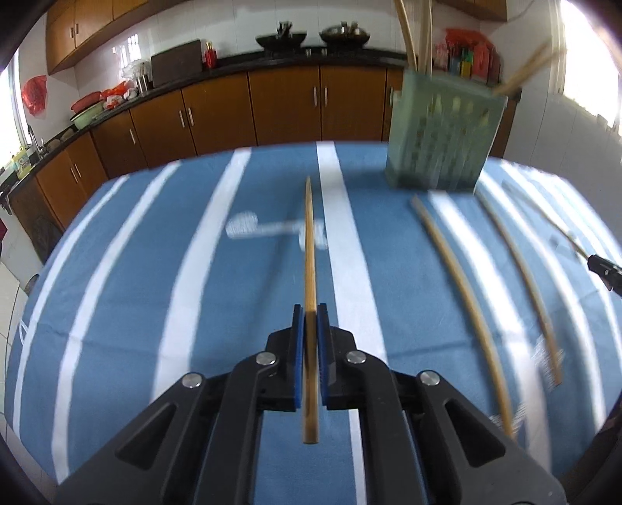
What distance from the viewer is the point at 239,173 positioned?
306mm

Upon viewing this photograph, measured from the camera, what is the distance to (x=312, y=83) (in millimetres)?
1043

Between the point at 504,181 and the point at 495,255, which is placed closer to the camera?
the point at 495,255

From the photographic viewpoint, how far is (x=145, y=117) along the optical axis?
0.990m

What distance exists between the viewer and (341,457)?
0.097 m

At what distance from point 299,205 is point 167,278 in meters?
0.153

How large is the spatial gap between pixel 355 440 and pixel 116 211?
40.2 centimetres

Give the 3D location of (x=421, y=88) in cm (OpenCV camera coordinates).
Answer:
(10.7, -15.9, 17.1)

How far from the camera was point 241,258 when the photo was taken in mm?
201

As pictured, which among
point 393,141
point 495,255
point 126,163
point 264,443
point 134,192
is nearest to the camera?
point 264,443

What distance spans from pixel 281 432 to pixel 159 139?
5.161ft

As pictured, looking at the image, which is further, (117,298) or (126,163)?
(126,163)

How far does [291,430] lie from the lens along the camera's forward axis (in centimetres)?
11.0

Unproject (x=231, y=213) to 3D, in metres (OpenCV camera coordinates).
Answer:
(-0.085, -0.044, 0.246)

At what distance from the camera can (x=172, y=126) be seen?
1.083 meters

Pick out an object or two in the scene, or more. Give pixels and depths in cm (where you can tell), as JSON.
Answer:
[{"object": "green perforated utensil holder", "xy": [441, 136], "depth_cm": 21.1}, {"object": "wooden chopstick", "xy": [309, 249]}]

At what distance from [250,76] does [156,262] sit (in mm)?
1223

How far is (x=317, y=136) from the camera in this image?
129.0 cm
